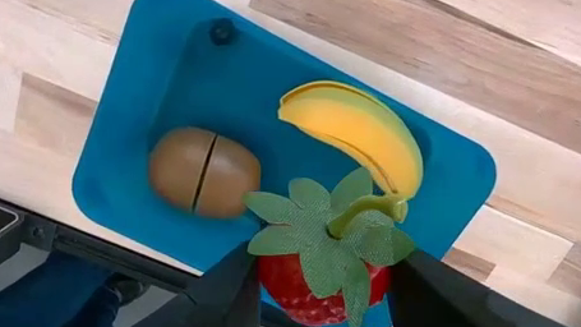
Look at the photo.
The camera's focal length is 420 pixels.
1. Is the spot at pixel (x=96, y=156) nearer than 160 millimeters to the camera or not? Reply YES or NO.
NO
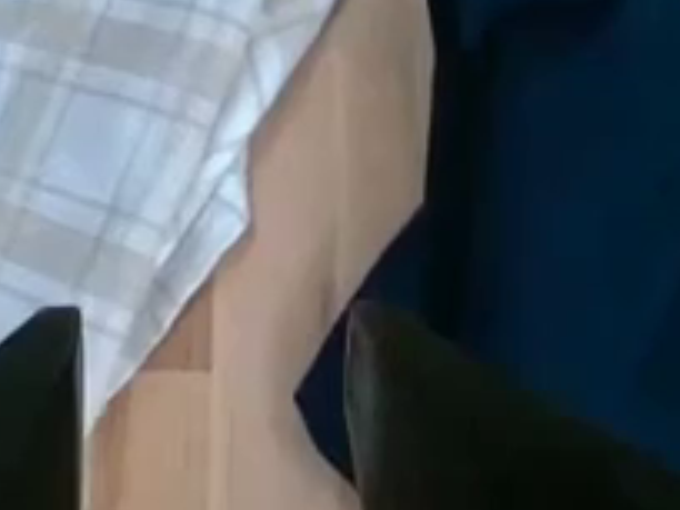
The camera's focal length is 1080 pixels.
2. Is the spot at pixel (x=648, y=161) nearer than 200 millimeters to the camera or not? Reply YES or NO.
NO
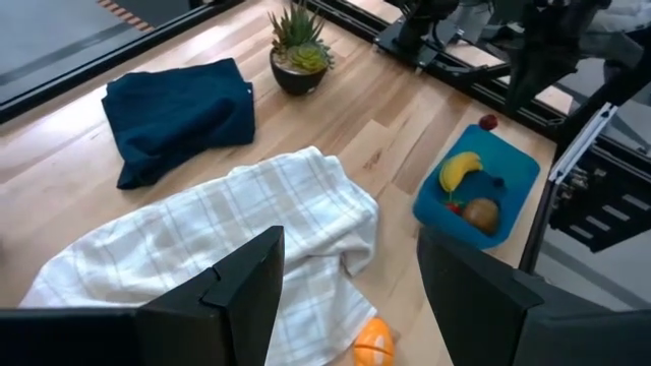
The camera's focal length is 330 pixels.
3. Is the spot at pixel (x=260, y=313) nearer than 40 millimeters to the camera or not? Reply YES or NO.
NO
